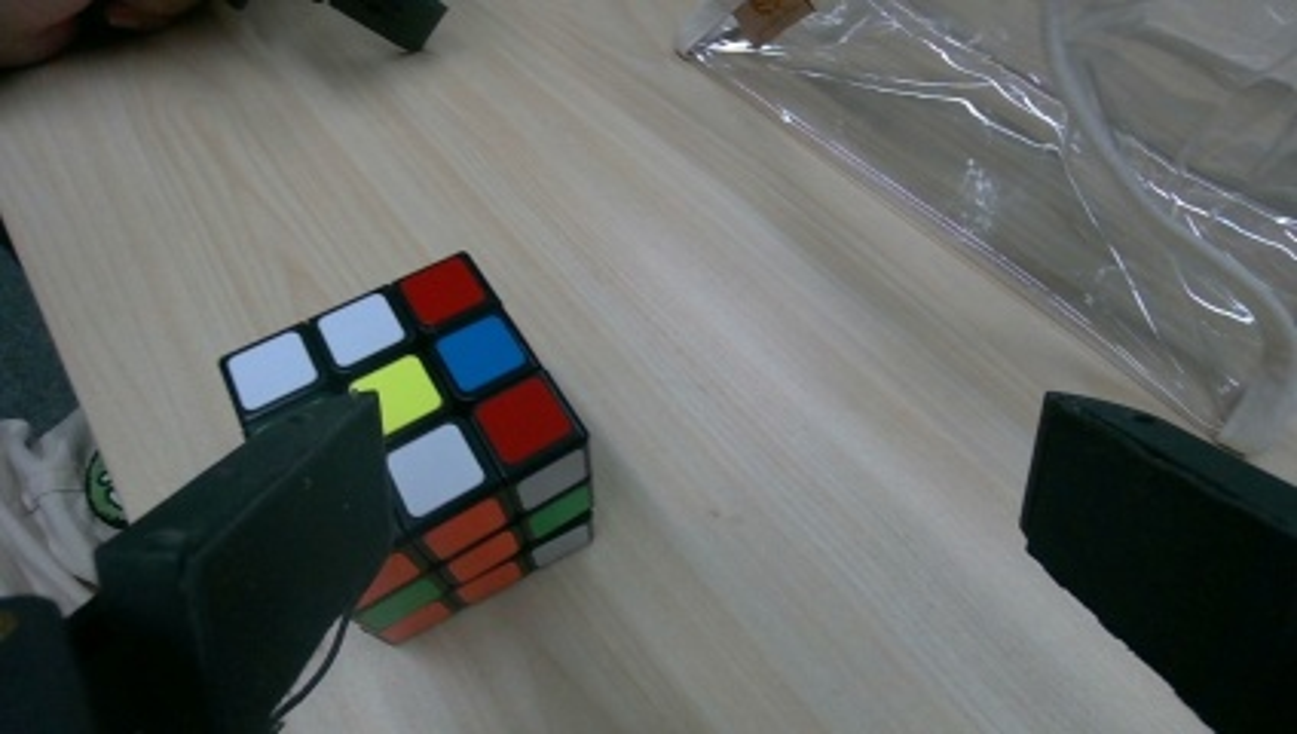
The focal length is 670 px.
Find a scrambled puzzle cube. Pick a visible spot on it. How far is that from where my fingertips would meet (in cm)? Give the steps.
Where the fingertips would meet: at (700, 405), depth ≈ 11.2 cm
Scrambled puzzle cube: at (484, 432), depth ≈ 12.7 cm
Forward = object depth − fingertip depth = 12.7 − 11.2 = 1.5 cm
Right of the fingertips ≈ -4.0 cm
Down from the fingertips ≈ 0.6 cm
Distance = √(forward² + right² + down²) = √(1.5² + (-4.0)² + 0.6²) = 4.3 cm
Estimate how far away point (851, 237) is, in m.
0.233
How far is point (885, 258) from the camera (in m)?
0.229
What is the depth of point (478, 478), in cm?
12.3
